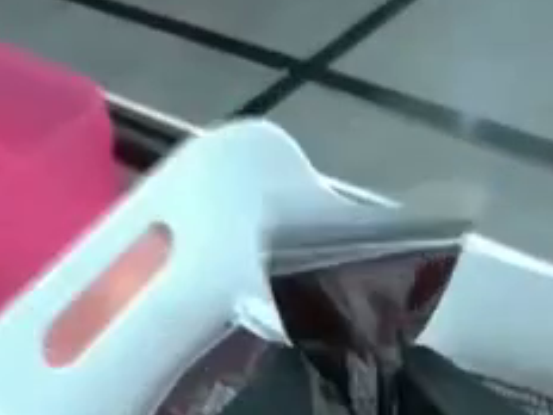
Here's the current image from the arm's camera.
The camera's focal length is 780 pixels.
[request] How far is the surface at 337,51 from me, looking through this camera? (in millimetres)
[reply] 2078
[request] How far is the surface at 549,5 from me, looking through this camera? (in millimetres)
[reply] 2098
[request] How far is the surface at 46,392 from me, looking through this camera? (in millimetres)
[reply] 217
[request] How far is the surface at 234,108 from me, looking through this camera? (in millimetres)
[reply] 1936
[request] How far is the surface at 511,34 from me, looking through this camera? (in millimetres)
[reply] 2014
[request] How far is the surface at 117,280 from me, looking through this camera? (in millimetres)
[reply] 247
